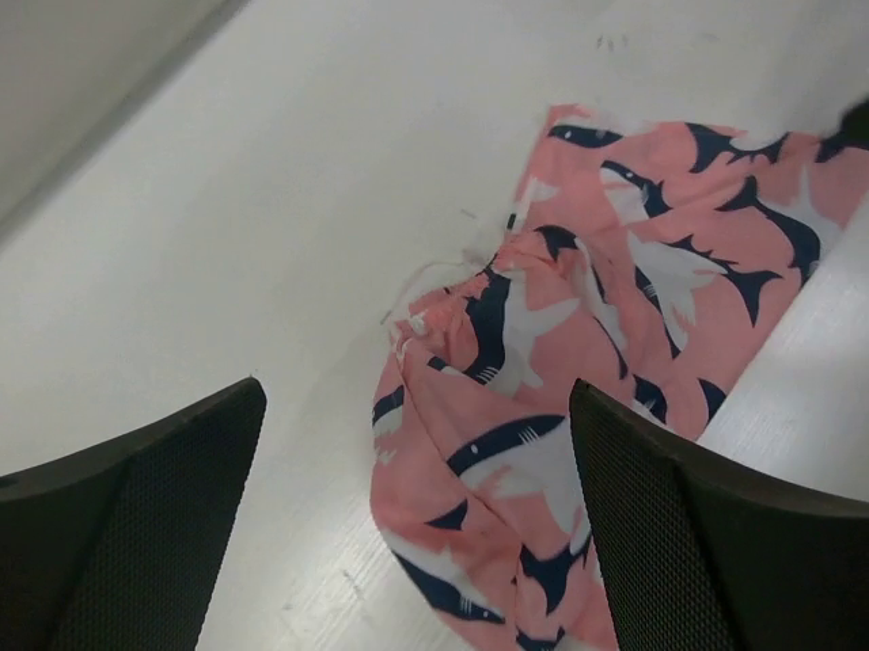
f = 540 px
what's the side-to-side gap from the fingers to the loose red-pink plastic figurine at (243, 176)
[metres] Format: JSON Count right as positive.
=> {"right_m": null}
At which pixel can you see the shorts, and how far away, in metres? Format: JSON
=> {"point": [613, 326], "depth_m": 0.32}
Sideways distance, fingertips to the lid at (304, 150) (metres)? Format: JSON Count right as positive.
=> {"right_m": null}
